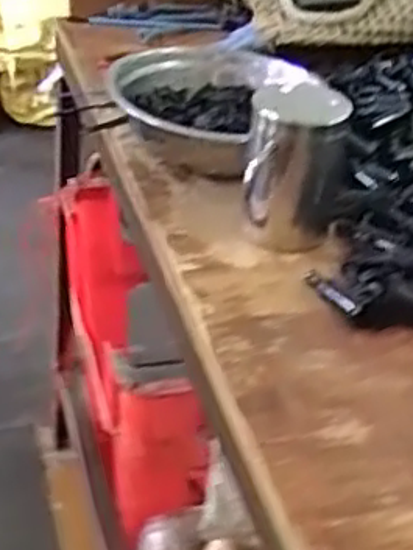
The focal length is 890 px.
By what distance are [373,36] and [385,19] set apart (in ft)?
0.085

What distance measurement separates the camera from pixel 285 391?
23.31 inches

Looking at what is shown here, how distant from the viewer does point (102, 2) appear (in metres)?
1.159

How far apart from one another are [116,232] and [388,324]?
605mm

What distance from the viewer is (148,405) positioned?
3.081 feet

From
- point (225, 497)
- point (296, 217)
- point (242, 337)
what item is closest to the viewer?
point (242, 337)

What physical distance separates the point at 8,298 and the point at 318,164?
3.633 ft

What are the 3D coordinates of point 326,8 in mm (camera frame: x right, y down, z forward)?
(141, -315, 1043)

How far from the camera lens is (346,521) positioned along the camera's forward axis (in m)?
0.511

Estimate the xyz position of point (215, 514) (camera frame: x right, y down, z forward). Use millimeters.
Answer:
(9, 227, 857)

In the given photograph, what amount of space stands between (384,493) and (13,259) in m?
1.357

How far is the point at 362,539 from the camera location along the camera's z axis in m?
0.501

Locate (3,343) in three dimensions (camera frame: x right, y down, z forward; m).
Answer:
(-0.377, 0.127, 1.657)

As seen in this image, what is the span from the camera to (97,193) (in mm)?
1153

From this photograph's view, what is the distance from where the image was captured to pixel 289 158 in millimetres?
697

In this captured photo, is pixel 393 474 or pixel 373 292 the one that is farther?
pixel 373 292

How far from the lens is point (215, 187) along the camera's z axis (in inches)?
31.62

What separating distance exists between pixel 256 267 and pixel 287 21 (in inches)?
17.82

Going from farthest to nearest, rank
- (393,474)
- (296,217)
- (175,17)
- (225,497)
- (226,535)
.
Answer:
(175,17)
(226,535)
(225,497)
(296,217)
(393,474)

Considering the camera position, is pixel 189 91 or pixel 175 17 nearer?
pixel 189 91

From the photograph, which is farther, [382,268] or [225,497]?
[225,497]

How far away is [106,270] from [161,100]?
1.238ft

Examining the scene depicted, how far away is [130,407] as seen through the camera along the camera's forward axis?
95.5cm
